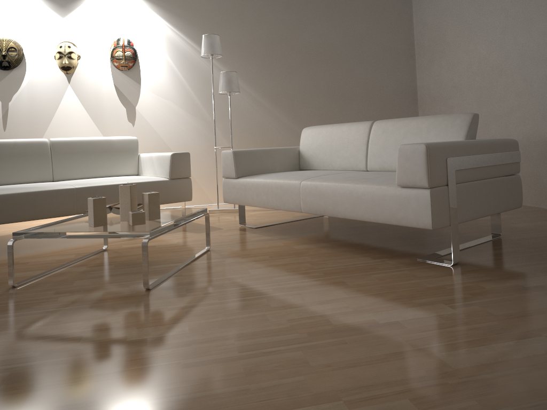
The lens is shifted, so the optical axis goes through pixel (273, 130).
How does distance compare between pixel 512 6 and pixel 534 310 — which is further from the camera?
pixel 512 6

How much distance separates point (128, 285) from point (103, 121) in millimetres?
2890

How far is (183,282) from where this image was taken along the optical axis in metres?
2.11

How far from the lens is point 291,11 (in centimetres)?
518

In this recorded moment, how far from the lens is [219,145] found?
16.2ft

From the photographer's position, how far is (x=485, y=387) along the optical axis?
112 centimetres

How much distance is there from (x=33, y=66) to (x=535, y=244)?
14.6 ft

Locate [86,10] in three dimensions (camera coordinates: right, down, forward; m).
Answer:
(-1.87, -1.20, 4.69)

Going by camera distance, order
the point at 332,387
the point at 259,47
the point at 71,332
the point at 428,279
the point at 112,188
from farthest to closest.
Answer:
the point at 259,47 > the point at 112,188 > the point at 428,279 > the point at 71,332 > the point at 332,387

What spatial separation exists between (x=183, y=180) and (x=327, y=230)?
1.22m

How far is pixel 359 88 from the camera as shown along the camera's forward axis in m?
5.33

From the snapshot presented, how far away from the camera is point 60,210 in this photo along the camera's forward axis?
3106mm

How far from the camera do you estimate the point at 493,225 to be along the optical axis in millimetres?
2784

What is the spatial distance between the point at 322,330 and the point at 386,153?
1.72 meters

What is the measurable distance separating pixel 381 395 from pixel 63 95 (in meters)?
4.32

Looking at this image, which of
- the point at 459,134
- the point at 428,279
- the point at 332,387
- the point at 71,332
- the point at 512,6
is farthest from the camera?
the point at 512,6

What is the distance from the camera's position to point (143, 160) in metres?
4.02

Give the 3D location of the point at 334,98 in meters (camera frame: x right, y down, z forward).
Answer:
(0.68, -0.36, 5.25)

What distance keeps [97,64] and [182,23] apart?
961 mm

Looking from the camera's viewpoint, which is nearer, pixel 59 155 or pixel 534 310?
pixel 534 310

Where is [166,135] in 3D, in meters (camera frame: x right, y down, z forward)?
(-1.10, 0.06, 4.82)

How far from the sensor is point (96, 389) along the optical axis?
3.92ft

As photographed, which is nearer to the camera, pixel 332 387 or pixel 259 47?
pixel 332 387
